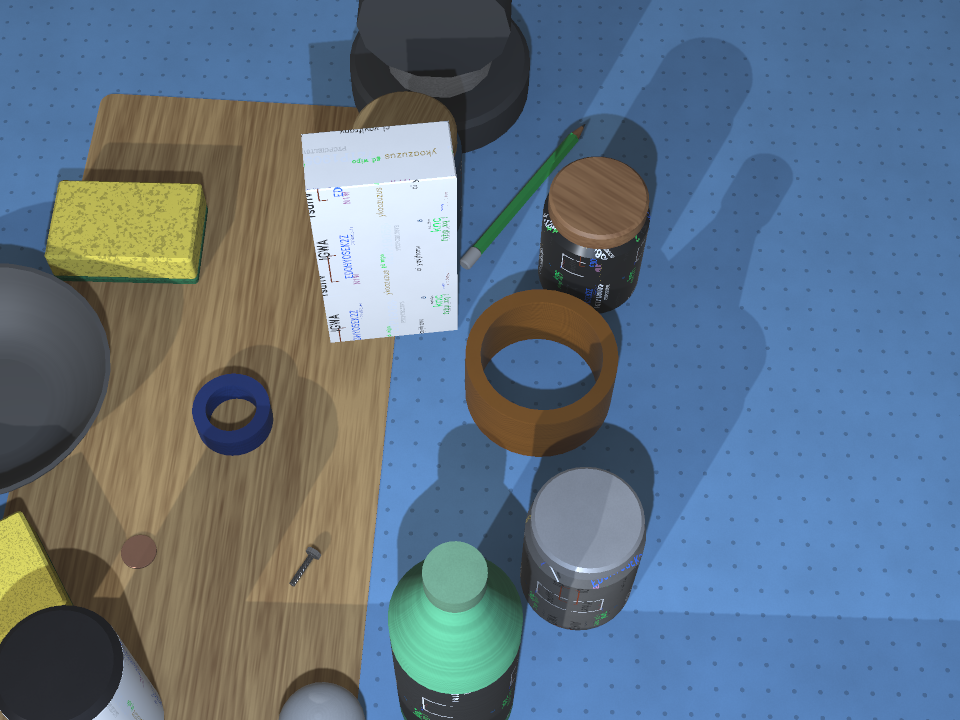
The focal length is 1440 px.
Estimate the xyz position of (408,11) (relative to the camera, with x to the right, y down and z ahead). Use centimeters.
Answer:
(-4.5, -21.8, 90.4)

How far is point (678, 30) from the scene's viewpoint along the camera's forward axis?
3.542ft

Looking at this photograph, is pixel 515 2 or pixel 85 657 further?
pixel 515 2

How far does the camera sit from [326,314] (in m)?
0.92

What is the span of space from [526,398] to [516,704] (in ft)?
0.65

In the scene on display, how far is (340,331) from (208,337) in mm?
89

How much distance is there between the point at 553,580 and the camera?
79.3cm

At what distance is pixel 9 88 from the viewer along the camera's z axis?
1047 mm

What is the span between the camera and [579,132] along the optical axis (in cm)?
102.6

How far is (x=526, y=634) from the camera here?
85.9 centimetres

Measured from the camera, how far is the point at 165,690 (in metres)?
0.84

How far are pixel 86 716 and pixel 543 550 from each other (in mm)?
249

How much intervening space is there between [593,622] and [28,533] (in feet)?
1.10

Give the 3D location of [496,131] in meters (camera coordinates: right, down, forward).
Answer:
(0.012, -0.161, 1.016)

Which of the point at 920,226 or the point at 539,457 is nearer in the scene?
the point at 539,457

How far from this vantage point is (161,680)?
0.84 m

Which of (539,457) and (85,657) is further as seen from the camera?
(539,457)
